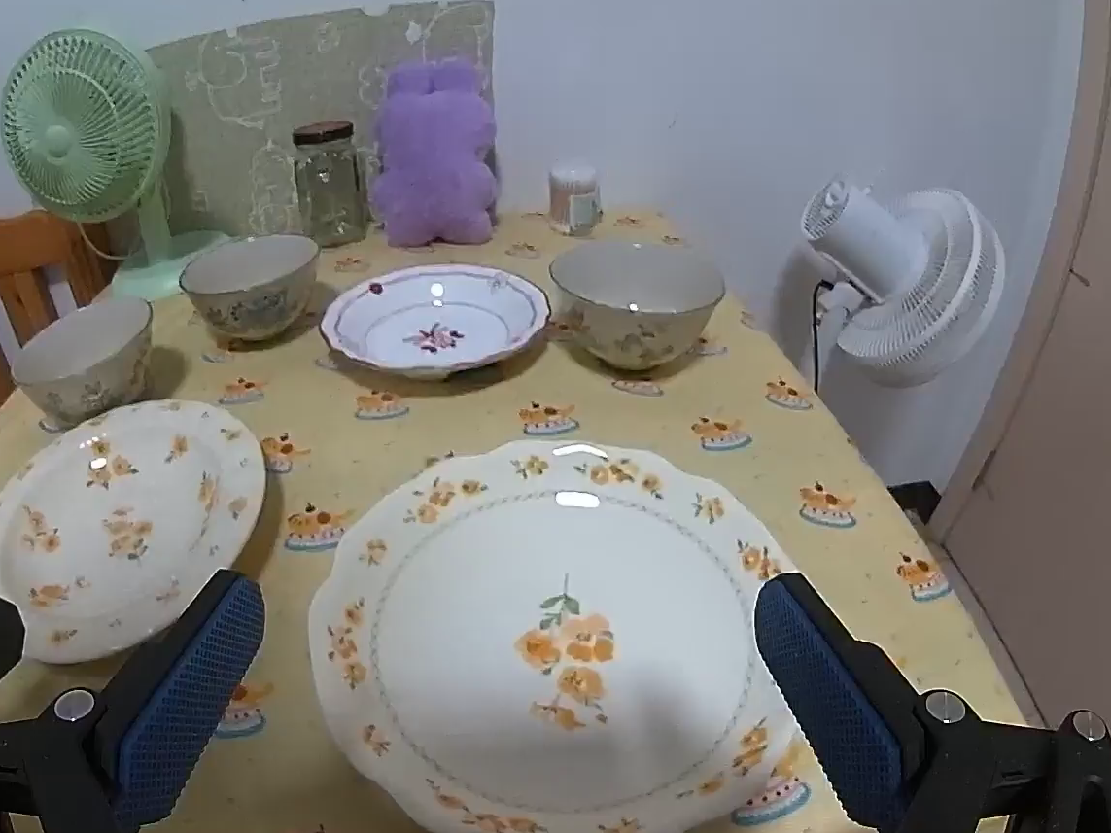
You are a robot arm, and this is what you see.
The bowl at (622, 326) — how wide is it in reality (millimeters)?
104
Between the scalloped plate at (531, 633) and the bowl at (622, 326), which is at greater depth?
bowl
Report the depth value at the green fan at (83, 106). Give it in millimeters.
403
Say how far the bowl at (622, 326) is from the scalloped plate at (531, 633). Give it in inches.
8.1
